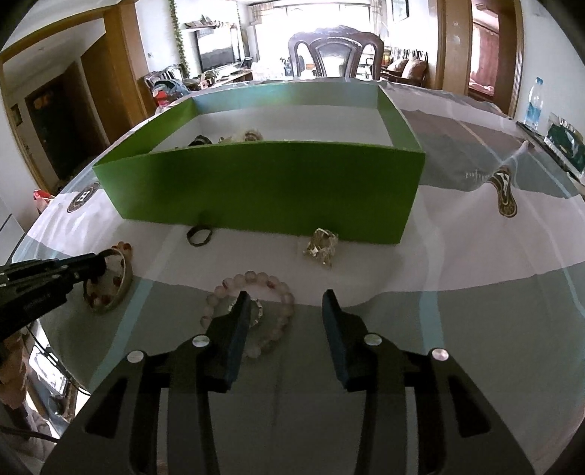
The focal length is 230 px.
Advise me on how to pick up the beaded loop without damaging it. Grip it gently by one side.
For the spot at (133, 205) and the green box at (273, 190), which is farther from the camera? The spot at (133, 205).
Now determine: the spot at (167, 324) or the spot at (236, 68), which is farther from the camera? The spot at (236, 68).
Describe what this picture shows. A robot gripper with black fingers reaches over a table with a grey and white patterned surface, where some jewelry-like items lie in front of an open box, with a chair and doorways in the background.
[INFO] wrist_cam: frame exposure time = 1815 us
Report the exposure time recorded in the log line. The recorded exposure time is 1815 us.
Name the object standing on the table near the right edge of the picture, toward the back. A clear plastic bottle.
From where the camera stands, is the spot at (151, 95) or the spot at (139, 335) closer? The spot at (139, 335).
